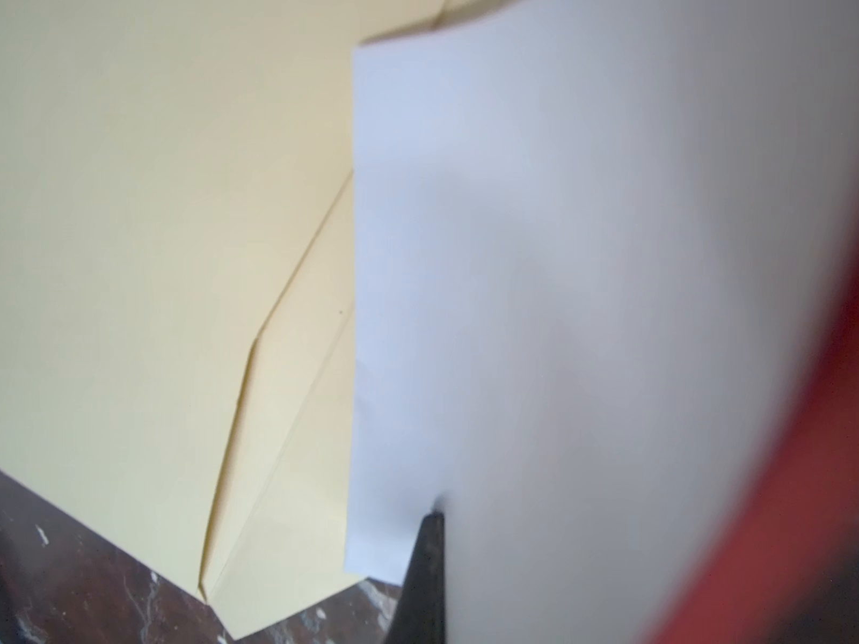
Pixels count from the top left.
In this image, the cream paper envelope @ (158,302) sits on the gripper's left.
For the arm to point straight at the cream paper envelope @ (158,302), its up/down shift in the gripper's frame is 1.7 inches up.
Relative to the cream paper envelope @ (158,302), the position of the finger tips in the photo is lower.
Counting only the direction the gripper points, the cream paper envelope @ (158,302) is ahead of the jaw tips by 1.5 inches.
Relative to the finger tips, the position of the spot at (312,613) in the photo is lower.
